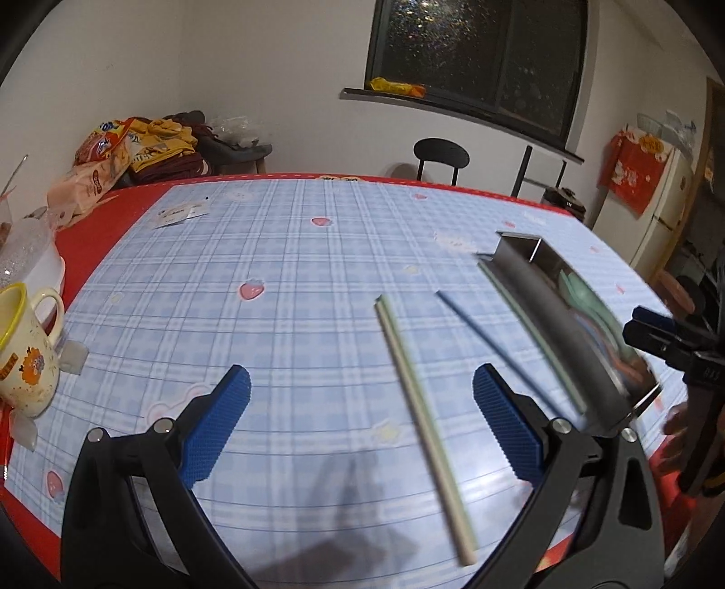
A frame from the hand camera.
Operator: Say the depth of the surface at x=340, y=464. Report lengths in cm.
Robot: 14.6 cm
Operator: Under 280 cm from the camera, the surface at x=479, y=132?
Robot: Yes
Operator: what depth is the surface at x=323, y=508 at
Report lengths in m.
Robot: 0.122 m
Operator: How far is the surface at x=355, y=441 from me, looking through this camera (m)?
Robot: 0.159 m
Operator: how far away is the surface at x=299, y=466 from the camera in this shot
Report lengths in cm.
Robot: 14.1 cm
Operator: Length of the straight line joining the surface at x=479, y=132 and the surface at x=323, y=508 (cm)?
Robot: 153.3 cm
